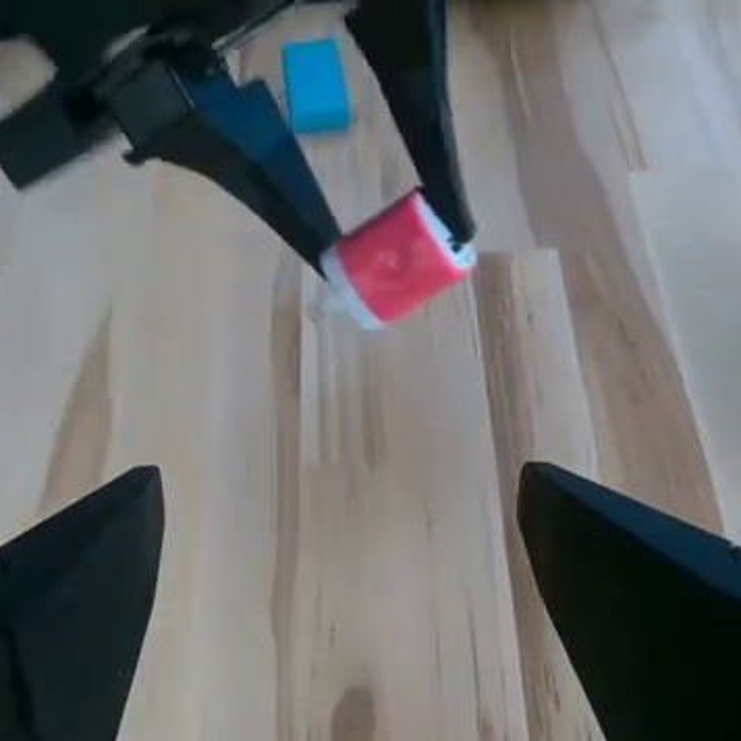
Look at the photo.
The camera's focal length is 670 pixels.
Set the gripper width for the blue block: how wide is it? Roughly is fine. Say it as you would aloud. -> Thirty-seven millimetres
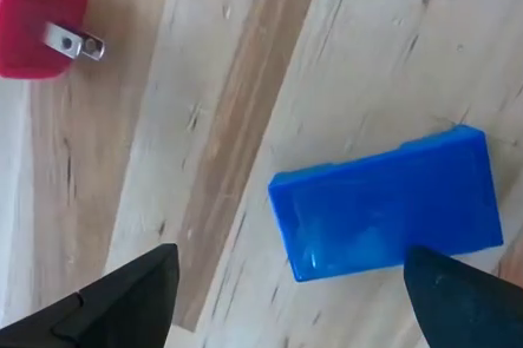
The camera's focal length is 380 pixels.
Set the gripper width for the small blue block: how wide is it? Roughly is fine. Say it as you would aloud. -> Thirty-four millimetres
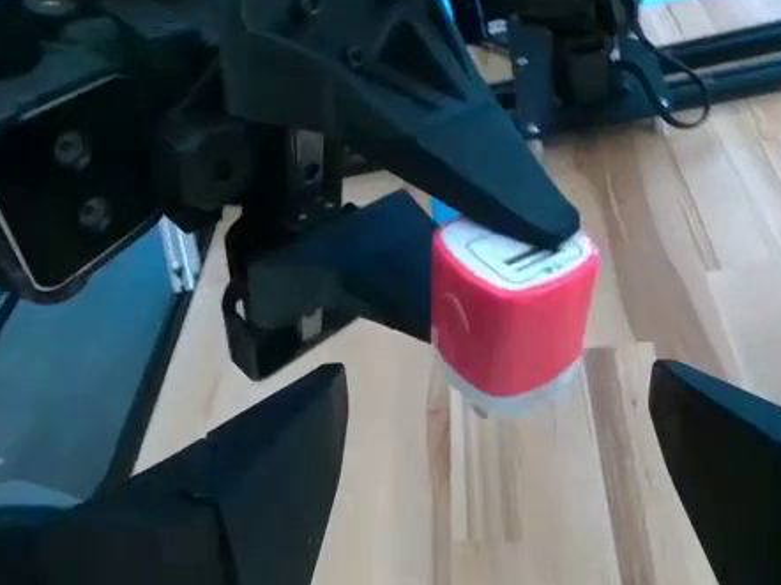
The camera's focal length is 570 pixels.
Set the gripper width for the block: how wide is it? Roughly is fine. Say it as you would aloud. -> Thirty-three millimetres
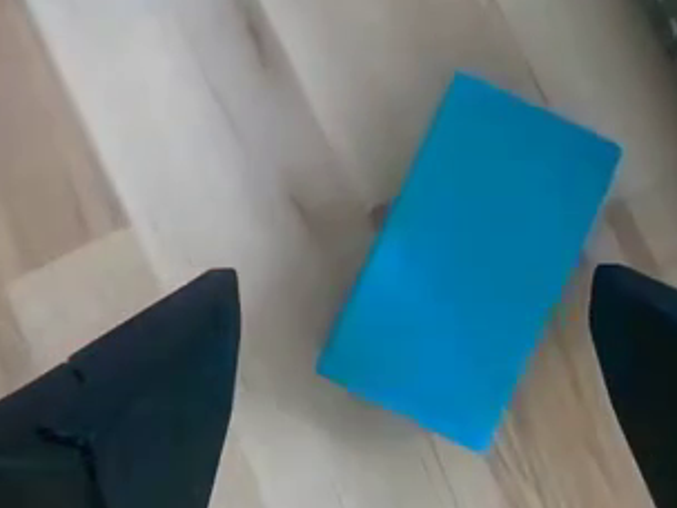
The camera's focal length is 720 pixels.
Set the gripper width for the teal block: how wide is it? Roughly is fine. Say it as you would aloud. -> Thirty-five millimetres
